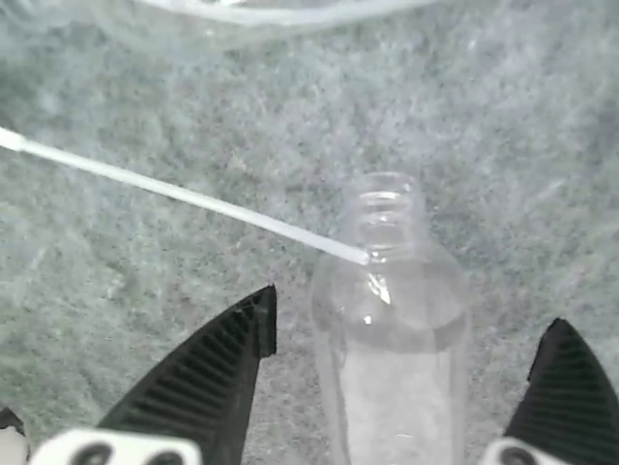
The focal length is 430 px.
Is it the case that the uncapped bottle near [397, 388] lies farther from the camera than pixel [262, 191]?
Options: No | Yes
Yes
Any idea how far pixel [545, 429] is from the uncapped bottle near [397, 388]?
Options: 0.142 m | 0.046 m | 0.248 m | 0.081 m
0.081 m
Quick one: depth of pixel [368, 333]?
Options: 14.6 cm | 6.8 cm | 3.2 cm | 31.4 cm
14.6 cm
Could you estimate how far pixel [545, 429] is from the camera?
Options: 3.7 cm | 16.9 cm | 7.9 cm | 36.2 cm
7.9 cm
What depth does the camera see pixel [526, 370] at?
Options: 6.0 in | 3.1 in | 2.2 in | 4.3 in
6.0 in
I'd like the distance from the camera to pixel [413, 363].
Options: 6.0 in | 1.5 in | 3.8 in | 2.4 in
6.0 in
